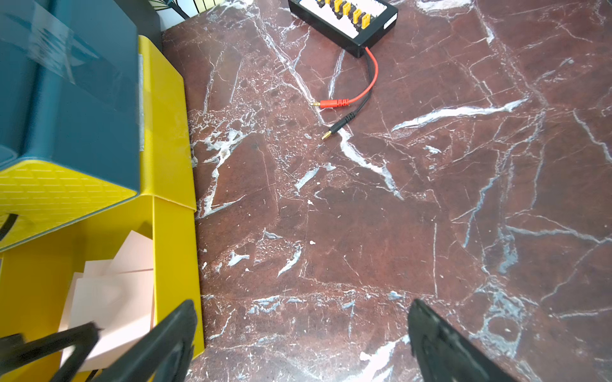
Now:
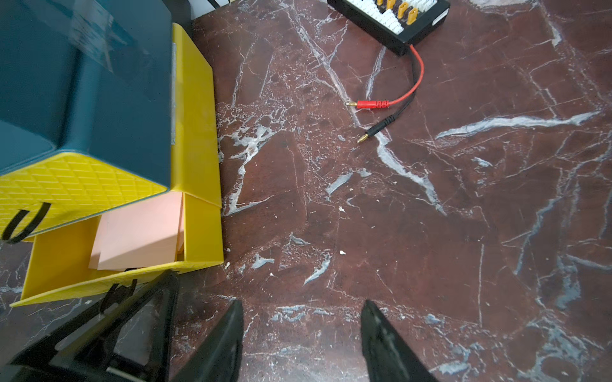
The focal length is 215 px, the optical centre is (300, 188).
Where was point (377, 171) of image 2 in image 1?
[341, 165]
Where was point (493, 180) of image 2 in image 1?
[442, 165]
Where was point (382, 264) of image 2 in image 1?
[349, 249]
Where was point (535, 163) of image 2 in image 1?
[476, 147]
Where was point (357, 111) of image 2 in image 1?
[321, 110]
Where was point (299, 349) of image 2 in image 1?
[275, 337]
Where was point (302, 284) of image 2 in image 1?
[276, 276]
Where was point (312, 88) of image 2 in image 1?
[279, 91]
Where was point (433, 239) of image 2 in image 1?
[393, 222]
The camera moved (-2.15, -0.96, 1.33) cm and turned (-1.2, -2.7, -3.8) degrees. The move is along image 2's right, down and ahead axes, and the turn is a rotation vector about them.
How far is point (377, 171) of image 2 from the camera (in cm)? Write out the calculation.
Match in image 1: (341, 165)
Lens distortion: small
Without the rotation = (341, 165) rotated by (1.2, 2.7, 3.8) degrees = (353, 163)
Disparity in x = 353 - 377 = -24 px
Pixels from centre = 353 - 300 = 53 px
Depth = (focal length * move right - pixels from centre * move ahead) / disparity = (215 * (-2.15) - 53 * 1.33) / (-24) = (-462.25 - 70.49) / (-24) = -532.74 / (-24) = 22.2 cm
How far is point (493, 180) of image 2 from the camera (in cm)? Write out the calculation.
Match in image 1: (442, 165)
Lens distortion: small
Without the rotation = (442, 165) rotated by (1.2, 2.7, 3.8) degrees = (459, 170)
Disparity in x = 459 - 493 = -34 px
Pixels from centre = 459 - 300 = 159 px
Depth = (focal length * move right - pixels from centre * move ahead) / disparity = (215 * (-2.15) - 159 * 1.33) / (-34) = (-462.25 - 211.47) / (-34) = -673.72 / (-34) = 19.8 cm
